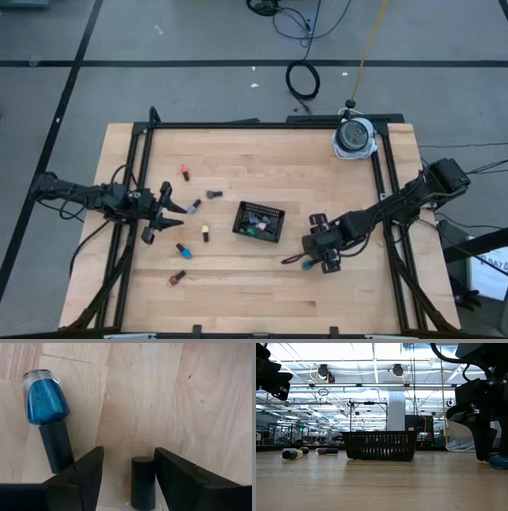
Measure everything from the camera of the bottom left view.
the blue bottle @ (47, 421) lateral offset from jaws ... 0.045 m to the left
